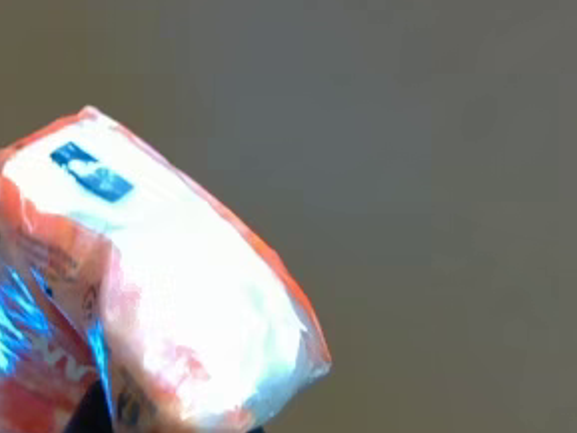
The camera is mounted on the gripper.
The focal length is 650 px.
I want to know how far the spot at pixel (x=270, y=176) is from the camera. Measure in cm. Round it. About 26 centimeters
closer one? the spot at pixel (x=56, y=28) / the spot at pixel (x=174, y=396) The spot at pixel (x=174, y=396)
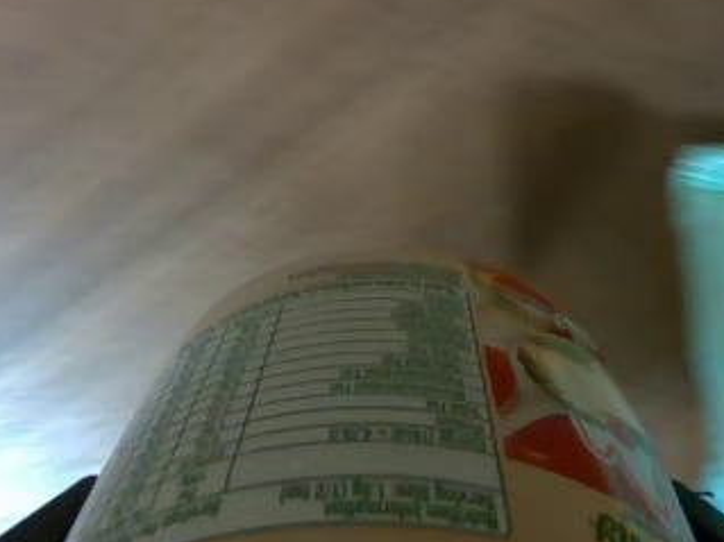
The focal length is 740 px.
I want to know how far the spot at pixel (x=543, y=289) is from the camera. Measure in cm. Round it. About 15 centimeters
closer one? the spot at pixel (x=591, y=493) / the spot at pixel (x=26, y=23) The spot at pixel (x=591, y=493)
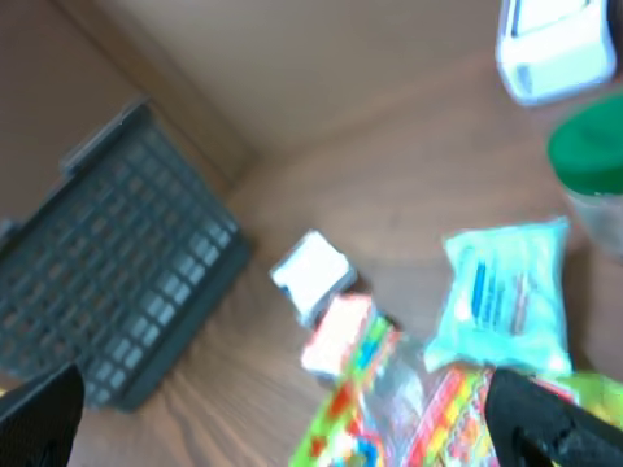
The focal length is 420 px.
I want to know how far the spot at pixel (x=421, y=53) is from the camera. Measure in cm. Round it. About 68 centimeters
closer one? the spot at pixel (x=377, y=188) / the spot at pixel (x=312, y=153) The spot at pixel (x=377, y=188)
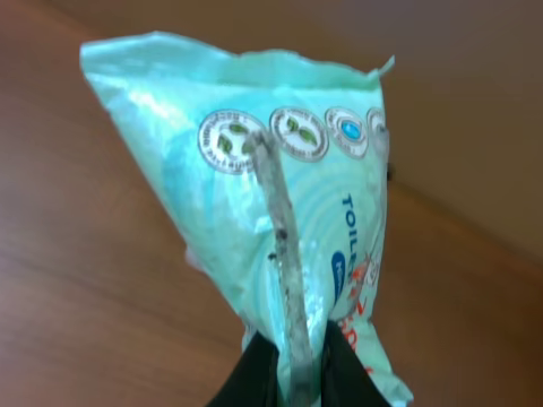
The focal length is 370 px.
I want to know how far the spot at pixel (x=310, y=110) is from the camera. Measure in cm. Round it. About 11 centimeters
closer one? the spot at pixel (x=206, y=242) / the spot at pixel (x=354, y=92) The spot at pixel (x=206, y=242)
